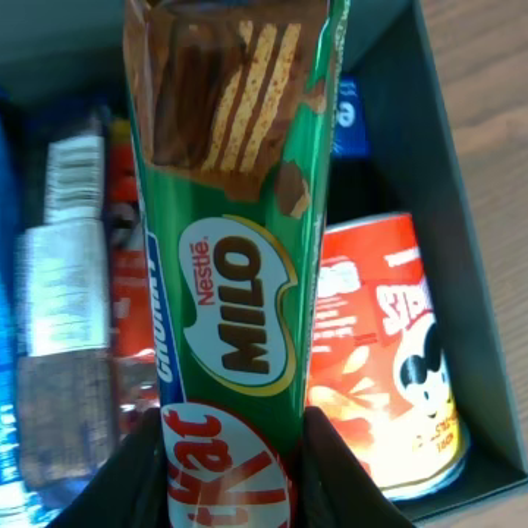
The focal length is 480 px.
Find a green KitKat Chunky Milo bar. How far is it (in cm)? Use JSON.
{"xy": [235, 59], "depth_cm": 5.6}
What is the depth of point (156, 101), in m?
0.058
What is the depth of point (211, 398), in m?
0.068
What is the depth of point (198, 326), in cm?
6.5
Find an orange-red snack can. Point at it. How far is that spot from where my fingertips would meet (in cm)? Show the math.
Where the fingertips would meet: pixel (223, 433), depth ≈ 9.5 cm
Orange-red snack can: pixel (379, 389), depth ≈ 17.3 cm
Ahead = object depth - fingertip depth = 17.3 - 9.5 = 7.8 cm
Right of the fingertips ≈ 5.6 cm
Down from the fingertips ≈ 1.2 cm
Total distance = √(ahead² + right² + down²) = √(7.8² + 5.6² + 1.2²) = 9.7 cm
